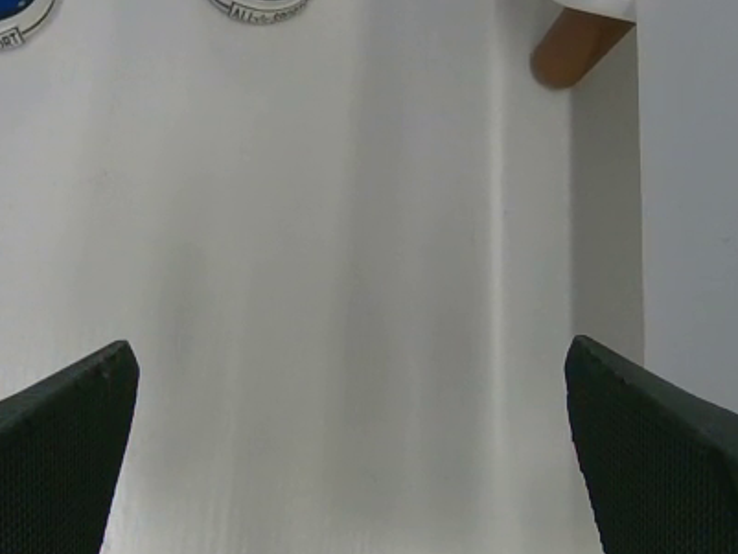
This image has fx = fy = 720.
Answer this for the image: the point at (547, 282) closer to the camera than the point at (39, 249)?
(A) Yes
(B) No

B

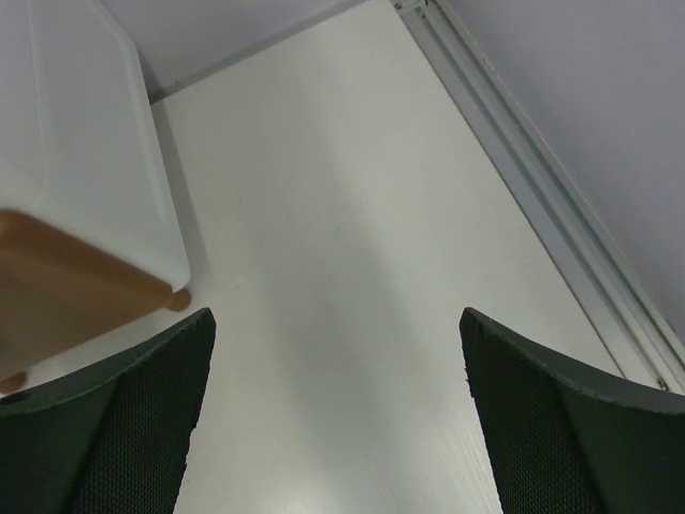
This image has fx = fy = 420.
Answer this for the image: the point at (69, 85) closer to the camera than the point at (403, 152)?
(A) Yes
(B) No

A

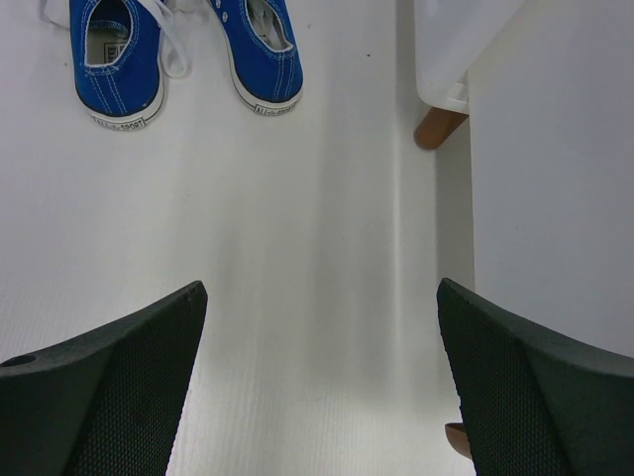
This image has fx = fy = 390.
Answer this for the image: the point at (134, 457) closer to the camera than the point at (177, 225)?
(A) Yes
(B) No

A

